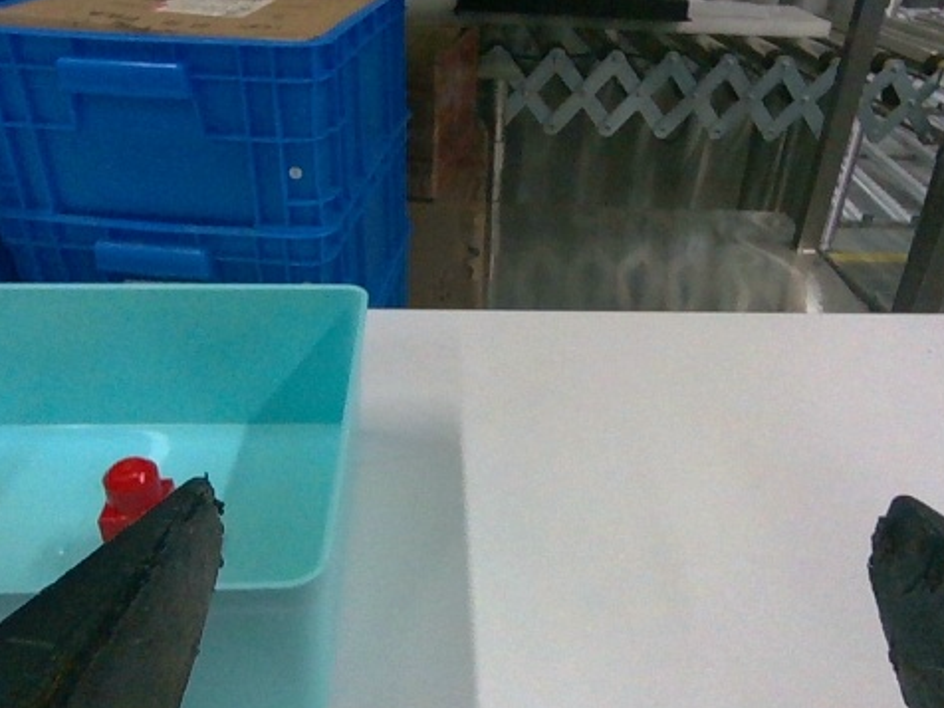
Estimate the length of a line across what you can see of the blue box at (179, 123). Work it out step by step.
True size ≈ 15.7 cm
Endpoints: (174, 36), (186, 222)
Apparent size = √((186 - 174)² + (222 - 36)²) = 186 px
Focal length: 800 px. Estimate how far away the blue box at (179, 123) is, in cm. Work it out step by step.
Depth = focal length × true size / apparent size = 800 × 15.7 / 186 = 67.5 cm
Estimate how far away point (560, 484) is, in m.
0.494
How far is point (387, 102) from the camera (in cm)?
84.3
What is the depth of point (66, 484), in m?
0.467
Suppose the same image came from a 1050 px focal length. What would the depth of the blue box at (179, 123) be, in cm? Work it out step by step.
Depth = focal length × true size / apparent size = 1050 × 15.7 / 186 = 88.6 cm
